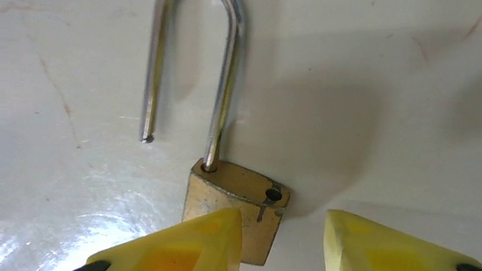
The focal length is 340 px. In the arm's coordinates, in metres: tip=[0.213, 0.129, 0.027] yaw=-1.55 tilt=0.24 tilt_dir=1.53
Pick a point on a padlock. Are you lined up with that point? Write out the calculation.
Padlock: pixel (230, 195)
Where the gripper would land: (287, 213)
Gap right in the picture ~ -0.015 m
Gap up in the picture ~ 0.006 m
Picture right, in the arm's axes = (cos(yaw), sin(yaw)) = (cos(-1.55), sin(-1.55)) = (0.021, -1.000)
Picture up, in the arm's axes = (-sin(yaw), cos(yaw)) = (1.000, 0.021)
Move = gap right * picture right + gap up * picture up = -0.015 * (0.021, -1.000) + 0.006 * (1.000, 0.021) = (0.006, 0.015) m
Target = tip + move = (0.213, 0.129) + (0.006, 0.015) = (0.219, 0.144) m
Length of the move = sqrt(0.006**2 + 0.015**2) = 0.016 m
Lined up (within 0.02 m)? 0.016 < 0.02, so yes
